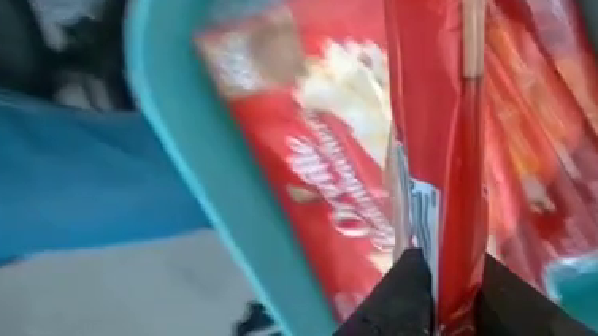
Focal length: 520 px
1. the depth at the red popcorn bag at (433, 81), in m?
0.078 m.
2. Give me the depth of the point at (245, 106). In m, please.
0.233 m.
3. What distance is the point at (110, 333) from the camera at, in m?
1.420 m.
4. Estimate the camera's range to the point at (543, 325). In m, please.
0.065 m.
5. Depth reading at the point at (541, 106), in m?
0.227 m.
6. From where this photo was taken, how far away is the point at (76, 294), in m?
1.397 m.
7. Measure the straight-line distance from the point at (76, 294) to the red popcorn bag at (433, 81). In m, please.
1.476 m.
